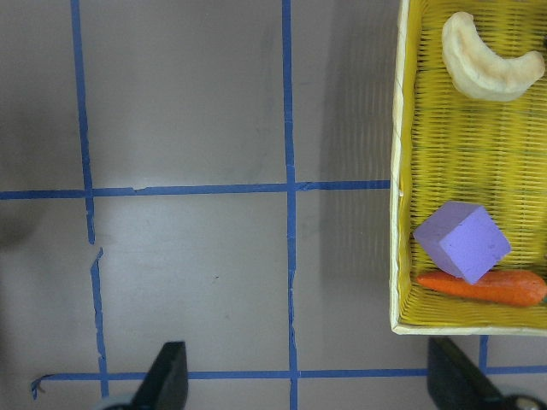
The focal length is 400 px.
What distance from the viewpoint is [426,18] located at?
44.0cm

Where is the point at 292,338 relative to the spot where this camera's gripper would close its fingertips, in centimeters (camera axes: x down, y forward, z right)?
(10.8, 33.6, 1.1)

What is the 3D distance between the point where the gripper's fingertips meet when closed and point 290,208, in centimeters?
32.1

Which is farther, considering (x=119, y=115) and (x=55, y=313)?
(x=55, y=313)

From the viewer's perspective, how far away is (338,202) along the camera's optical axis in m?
0.475

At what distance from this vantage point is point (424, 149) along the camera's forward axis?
1.501 feet

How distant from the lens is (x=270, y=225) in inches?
18.89

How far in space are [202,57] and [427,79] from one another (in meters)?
0.258

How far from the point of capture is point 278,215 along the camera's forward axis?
47.8 centimetres

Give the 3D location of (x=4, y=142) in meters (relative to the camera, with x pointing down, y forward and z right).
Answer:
(-0.077, 0.476, -0.325)

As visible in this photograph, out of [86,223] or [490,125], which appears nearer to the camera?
[490,125]

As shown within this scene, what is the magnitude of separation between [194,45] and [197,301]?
30.6 centimetres

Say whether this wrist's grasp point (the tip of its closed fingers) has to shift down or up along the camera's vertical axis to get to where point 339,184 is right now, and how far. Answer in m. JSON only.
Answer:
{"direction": "up", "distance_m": 0.084}

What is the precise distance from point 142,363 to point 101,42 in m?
0.395

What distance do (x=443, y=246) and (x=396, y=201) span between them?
2.59 inches

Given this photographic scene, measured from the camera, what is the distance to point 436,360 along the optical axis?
138mm

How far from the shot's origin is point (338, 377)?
50.2 centimetres

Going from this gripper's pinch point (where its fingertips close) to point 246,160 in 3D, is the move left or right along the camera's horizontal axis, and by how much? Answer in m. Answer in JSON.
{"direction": "left", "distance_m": 0.045}

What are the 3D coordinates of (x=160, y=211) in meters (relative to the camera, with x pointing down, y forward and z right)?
(0.006, 0.481, -0.138)

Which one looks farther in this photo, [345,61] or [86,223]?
[86,223]

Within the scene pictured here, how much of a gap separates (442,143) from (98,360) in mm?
500

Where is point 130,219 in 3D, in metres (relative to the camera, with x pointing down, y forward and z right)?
(0.017, 0.483, -0.175)

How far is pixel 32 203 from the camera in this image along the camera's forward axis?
1.588 ft

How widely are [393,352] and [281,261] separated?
0.596ft

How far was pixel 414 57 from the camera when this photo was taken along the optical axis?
16.89 inches
